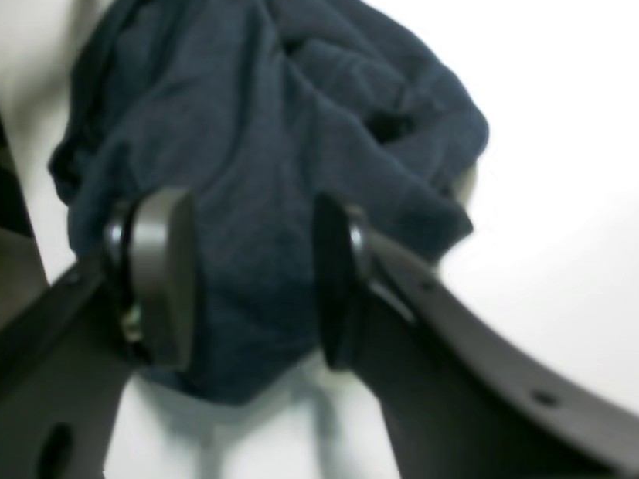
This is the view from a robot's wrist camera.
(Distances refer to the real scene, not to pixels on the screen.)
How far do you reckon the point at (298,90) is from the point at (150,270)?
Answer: 8.4 cm.
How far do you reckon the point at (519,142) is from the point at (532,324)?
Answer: 6.6 cm.
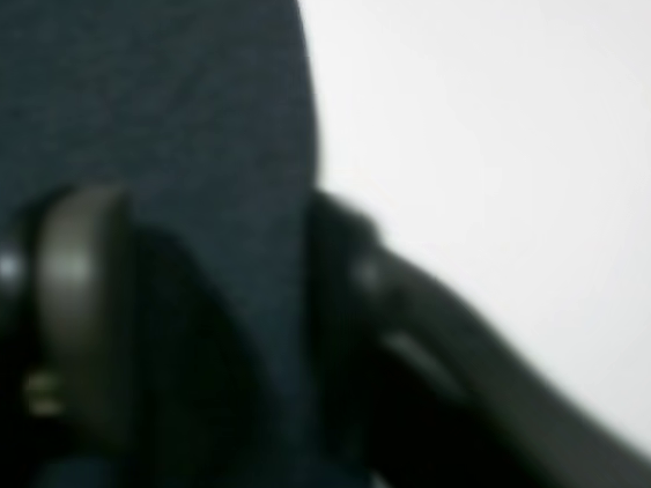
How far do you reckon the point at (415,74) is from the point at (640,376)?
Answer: 7.5 cm.
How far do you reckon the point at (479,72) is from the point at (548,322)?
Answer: 5.3 cm.
